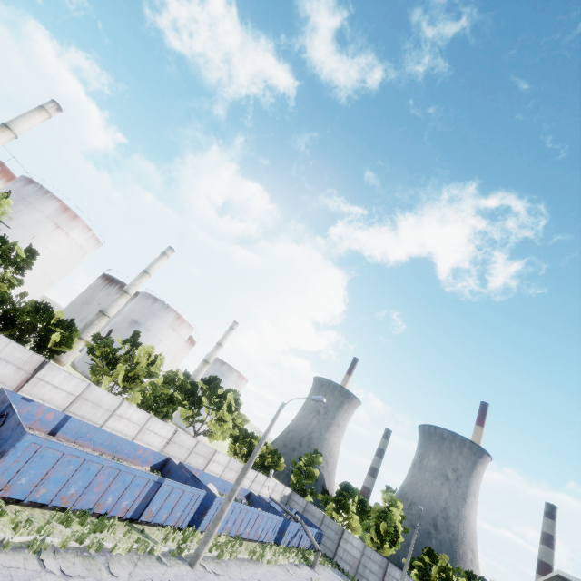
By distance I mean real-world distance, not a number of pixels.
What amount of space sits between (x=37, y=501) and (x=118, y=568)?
13.2 ft

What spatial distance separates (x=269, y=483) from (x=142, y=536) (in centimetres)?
2659

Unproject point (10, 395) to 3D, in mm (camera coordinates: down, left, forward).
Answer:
(4805, 12834, 13312)

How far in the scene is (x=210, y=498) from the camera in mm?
19234

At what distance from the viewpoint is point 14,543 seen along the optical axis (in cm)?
920

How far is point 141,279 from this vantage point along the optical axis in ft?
167

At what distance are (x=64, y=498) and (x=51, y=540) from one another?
205 centimetres

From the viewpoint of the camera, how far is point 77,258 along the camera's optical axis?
43.3 m

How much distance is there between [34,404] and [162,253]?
43137 millimetres

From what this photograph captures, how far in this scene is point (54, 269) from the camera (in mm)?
40562

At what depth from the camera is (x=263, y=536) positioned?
2484cm

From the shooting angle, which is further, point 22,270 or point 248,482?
point 248,482

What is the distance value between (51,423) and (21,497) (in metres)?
4.67

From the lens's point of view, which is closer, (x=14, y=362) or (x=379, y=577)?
(x=14, y=362)

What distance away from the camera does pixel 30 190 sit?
125ft

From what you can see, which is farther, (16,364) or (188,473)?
(188,473)

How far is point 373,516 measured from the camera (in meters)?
38.2

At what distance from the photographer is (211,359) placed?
65625 millimetres

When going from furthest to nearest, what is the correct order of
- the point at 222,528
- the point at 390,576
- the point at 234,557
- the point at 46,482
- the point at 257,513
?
the point at 390,576 → the point at 257,513 → the point at 222,528 → the point at 234,557 → the point at 46,482

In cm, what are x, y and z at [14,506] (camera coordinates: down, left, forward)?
(794, 1018, 1070)

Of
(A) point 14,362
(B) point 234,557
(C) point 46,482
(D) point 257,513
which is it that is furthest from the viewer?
(D) point 257,513

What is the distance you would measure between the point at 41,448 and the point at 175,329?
47058mm

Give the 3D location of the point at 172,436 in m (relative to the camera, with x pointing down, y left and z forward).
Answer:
(12.08, 9.74, 24.08)
